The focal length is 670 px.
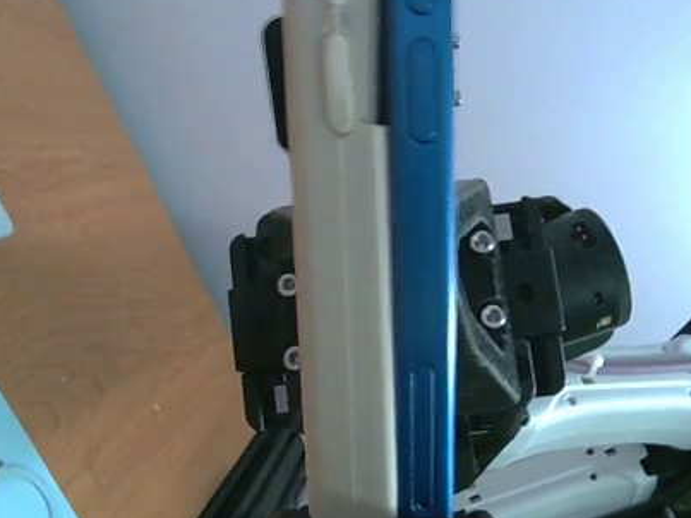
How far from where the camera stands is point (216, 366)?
0.710 meters

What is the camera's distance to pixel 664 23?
0.725 metres

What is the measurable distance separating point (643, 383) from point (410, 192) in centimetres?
35.4

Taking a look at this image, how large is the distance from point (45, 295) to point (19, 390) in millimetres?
91

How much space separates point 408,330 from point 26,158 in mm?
548

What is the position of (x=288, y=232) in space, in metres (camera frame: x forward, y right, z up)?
(0.185, -0.015, 0.007)

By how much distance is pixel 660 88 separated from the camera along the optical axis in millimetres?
732

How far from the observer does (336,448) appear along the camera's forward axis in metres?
0.081

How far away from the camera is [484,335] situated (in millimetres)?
168

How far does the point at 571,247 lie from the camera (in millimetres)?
277

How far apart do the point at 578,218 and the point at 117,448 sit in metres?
0.367

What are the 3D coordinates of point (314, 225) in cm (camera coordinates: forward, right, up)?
(7.9, -0.3, 0.4)

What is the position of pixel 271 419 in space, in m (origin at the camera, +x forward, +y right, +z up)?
(0.206, -0.023, -0.050)

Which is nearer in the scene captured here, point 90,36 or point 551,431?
point 551,431

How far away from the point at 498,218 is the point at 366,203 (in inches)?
5.62

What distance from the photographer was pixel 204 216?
80.9 cm

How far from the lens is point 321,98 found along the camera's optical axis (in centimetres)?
7.7

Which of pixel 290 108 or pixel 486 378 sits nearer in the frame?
pixel 290 108

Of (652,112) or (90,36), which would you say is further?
(90,36)

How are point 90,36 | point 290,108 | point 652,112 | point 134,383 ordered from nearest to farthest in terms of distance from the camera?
point 290,108
point 134,383
point 652,112
point 90,36

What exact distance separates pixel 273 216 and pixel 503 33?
0.634 metres

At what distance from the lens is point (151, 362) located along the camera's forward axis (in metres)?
0.587

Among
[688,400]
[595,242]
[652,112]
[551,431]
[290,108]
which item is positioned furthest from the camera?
[652,112]
